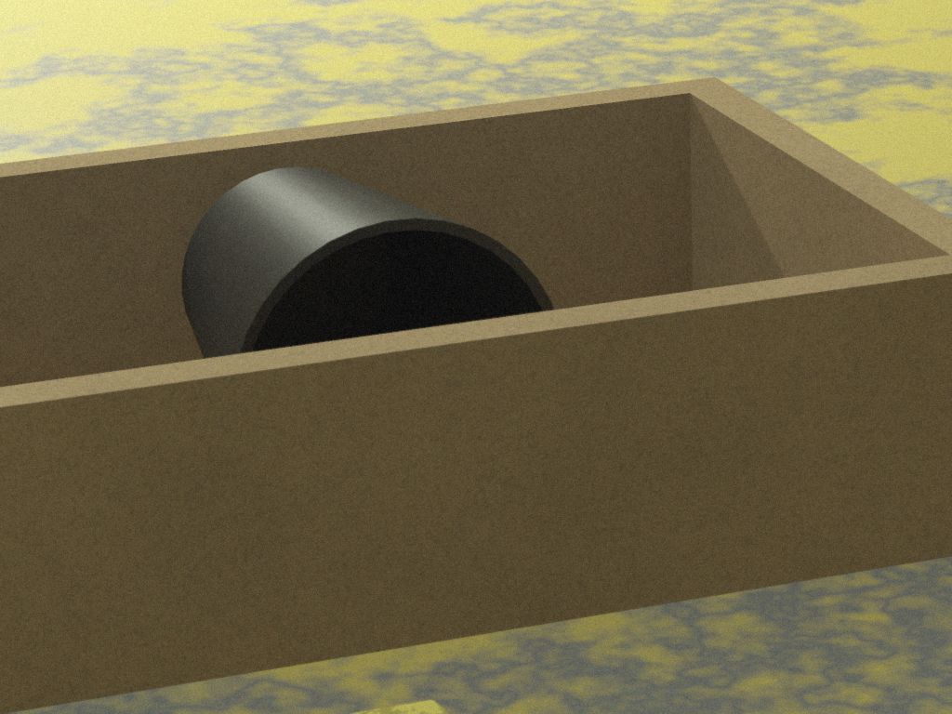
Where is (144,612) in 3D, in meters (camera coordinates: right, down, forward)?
(-0.077, 0.060, 0.852)

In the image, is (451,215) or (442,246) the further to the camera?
(451,215)

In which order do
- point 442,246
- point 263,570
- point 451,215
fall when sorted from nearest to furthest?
point 263,570 < point 442,246 < point 451,215

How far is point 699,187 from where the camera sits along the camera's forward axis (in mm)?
1067

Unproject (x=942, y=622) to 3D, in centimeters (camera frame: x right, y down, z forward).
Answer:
(11.2, 6.4, 88.0)

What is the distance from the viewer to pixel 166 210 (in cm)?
102.3

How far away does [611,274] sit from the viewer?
1074 mm

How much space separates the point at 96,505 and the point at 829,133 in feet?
1.69

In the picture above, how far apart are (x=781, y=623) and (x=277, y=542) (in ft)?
0.41

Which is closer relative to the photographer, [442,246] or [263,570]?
[263,570]

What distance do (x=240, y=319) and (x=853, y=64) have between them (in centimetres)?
52.9

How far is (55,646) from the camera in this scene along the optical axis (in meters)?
0.85

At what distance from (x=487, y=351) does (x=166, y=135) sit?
1.581ft

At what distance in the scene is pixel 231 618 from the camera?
860 millimetres

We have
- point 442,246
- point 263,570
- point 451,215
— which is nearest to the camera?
point 263,570

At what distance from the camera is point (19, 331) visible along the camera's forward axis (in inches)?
40.13

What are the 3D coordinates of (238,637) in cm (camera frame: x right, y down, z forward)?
(-5.6, 6.6, 86.2)

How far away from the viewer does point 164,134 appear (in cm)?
132.3

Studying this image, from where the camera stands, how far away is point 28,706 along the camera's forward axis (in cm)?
84.9

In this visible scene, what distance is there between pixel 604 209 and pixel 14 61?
1.417 feet

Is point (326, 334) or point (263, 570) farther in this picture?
point (326, 334)

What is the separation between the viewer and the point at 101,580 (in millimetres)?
846

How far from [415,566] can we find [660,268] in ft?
0.76
